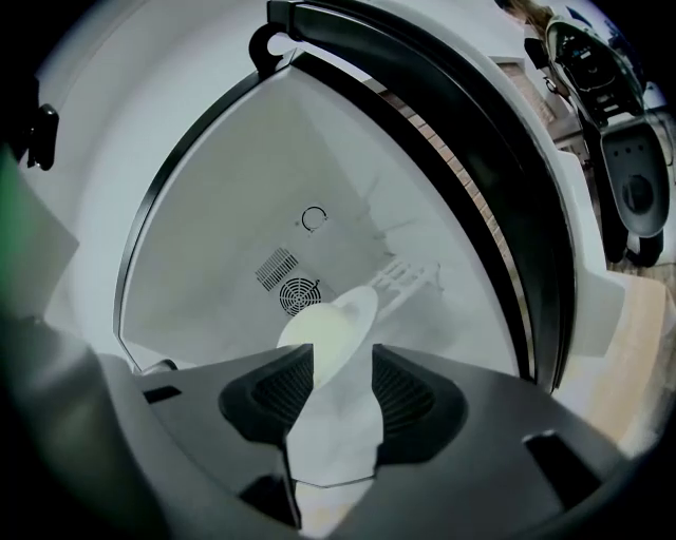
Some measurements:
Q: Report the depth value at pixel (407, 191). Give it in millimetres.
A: 93 mm.
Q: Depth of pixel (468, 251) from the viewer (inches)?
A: 3.5 in.
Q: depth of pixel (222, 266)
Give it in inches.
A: 10.7 in.
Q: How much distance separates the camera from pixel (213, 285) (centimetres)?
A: 27.6 cm.
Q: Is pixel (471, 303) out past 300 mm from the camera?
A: Nope.
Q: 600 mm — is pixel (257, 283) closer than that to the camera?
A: Yep.
